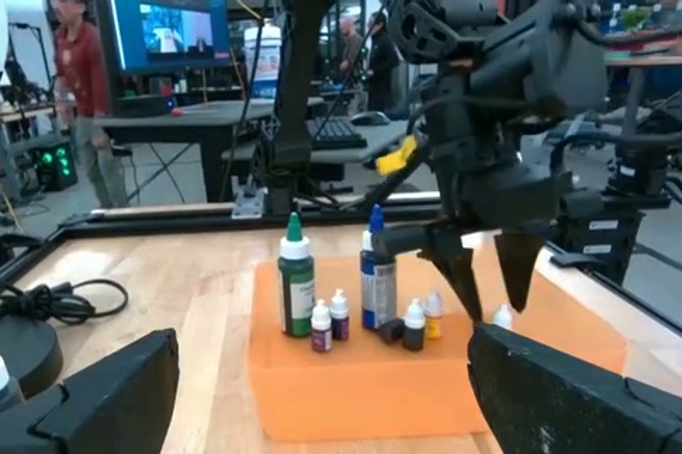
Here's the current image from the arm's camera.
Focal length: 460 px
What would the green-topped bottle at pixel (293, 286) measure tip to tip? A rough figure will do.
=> about 12cm
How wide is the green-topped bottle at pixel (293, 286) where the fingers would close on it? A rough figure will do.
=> about 3cm
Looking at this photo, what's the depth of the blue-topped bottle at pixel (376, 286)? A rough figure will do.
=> about 41cm
